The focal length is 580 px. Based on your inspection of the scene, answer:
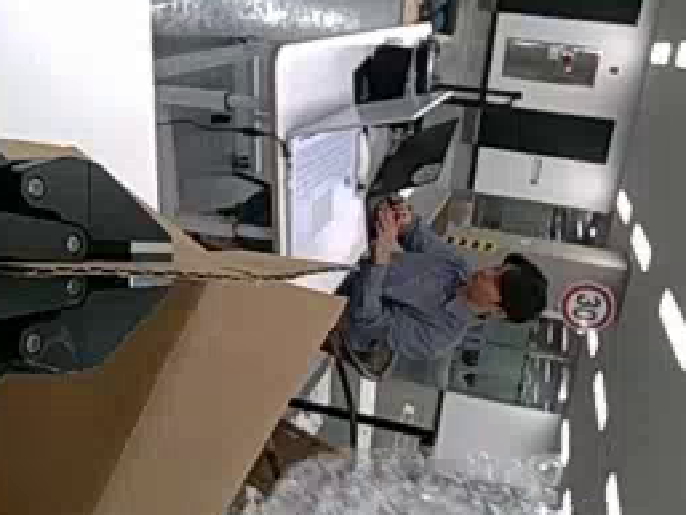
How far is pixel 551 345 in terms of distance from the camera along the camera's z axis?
976.1 cm

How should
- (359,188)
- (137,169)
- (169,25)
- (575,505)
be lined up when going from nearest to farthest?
(137,169), (359,188), (169,25), (575,505)

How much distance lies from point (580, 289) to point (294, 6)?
3.481 meters

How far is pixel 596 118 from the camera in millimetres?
8839

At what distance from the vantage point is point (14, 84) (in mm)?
409

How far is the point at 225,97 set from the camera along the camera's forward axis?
1165 mm

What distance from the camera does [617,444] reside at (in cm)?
645.8

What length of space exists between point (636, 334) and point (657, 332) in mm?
818

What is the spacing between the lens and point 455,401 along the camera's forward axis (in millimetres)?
10271

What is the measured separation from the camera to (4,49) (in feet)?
1.305

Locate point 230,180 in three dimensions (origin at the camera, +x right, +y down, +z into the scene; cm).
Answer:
(-43.2, -30.3, 232.7)

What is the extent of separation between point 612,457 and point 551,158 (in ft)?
15.699

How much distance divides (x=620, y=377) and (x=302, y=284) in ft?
22.307

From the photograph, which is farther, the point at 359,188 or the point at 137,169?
the point at 359,188

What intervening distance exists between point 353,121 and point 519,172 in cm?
884.1

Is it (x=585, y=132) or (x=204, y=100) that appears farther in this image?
(x=585, y=132)

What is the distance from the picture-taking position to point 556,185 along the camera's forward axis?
30.296 feet

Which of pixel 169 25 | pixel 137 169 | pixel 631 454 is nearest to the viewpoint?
pixel 137 169

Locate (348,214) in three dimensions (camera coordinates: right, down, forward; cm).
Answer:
(1.7, -10.7, 145.8)

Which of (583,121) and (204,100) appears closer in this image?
(204,100)

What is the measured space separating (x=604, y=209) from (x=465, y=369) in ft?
12.095

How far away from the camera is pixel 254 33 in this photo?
2.371 meters

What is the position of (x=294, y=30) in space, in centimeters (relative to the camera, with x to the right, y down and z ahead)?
(-21.4, -104.3, 269.5)
